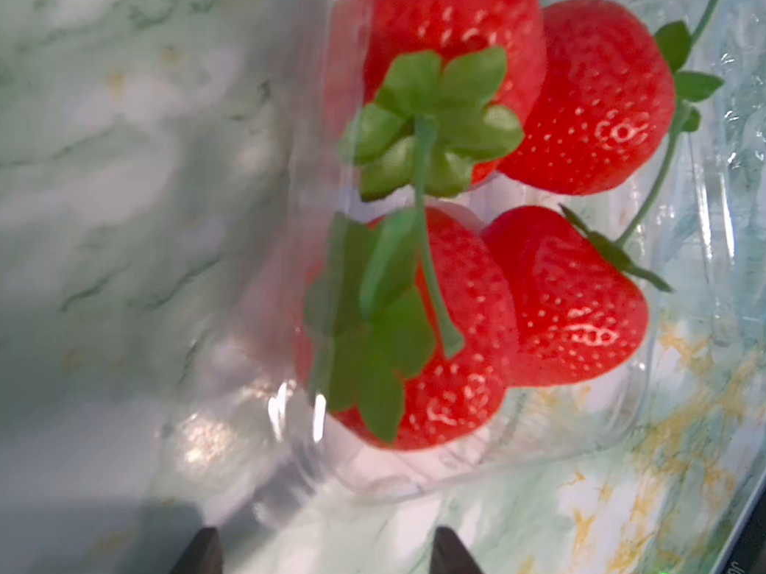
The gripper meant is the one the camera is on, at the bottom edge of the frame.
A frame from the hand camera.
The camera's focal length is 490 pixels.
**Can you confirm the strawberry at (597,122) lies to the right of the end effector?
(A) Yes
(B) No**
A

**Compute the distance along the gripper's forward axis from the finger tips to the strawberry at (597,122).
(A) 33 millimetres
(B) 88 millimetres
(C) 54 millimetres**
A

